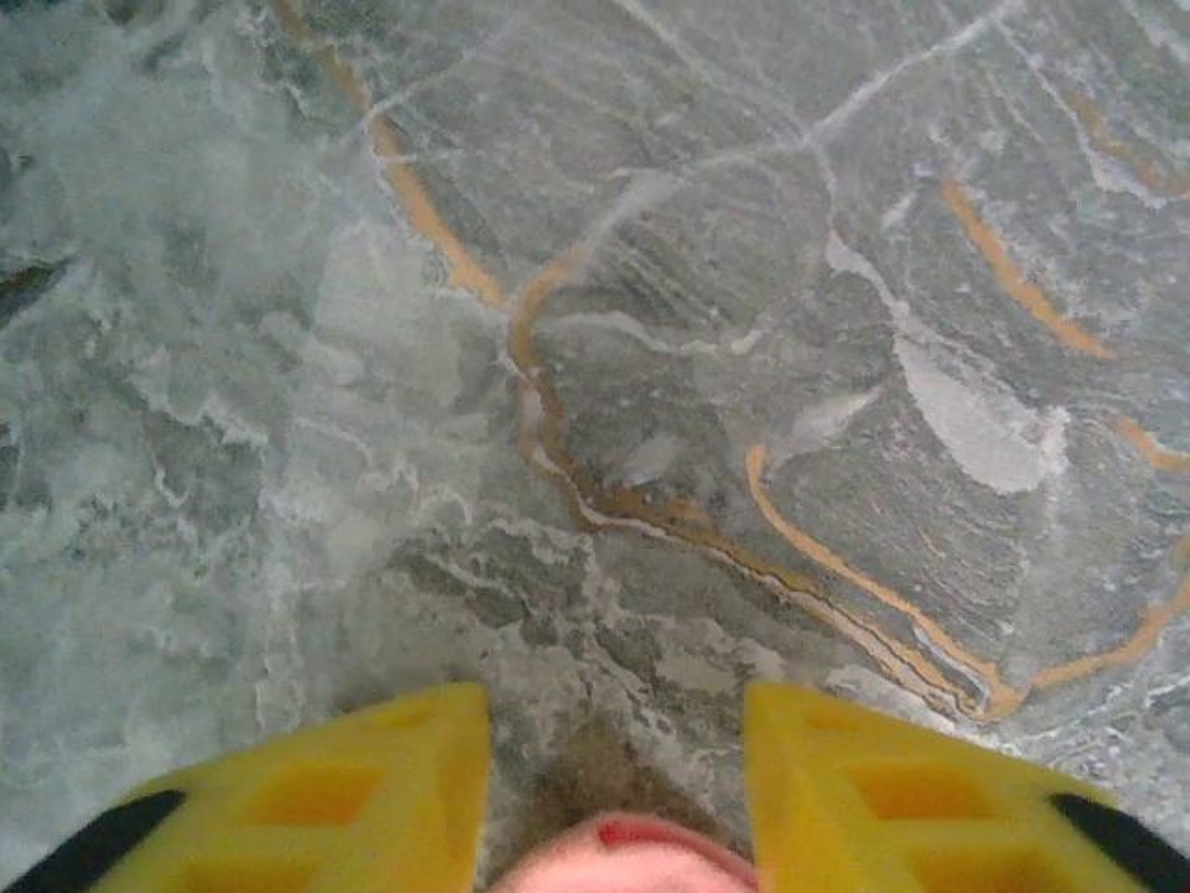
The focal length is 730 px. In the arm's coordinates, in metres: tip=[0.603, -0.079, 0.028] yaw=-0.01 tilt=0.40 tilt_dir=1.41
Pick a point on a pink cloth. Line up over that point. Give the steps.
Pink cloth: at (621, 851)
Spot straight below the gripper: (613, 715)
Offset right in the image ≈ 0.001 m
Offset up in the image ≈ -0.017 m
Image right, in the arm's axes = (cos(yaw), sin(yaw)) = (cos(-0.01), sin(-0.01)) = (1.000, -0.010)
Image up, in the arm's axes = (-sin(yaw), cos(yaw)) = (0.010, 1.000)
Move = offset right * image right + offset up * image up = 0.001 * (1.000, -0.010) + (-0.017) * (0.010, 1.000) = (0.001, -0.017) m
Goal = tip + move = (0.603, -0.079) + (0.001, -0.017) = (0.604, -0.096) m
Distance to move = sqrt(0.001^2 + (-0.017)^2) = 0.017 m
Lined up before the move (within 0.02 m)? 0.017 < 0.02, so yes
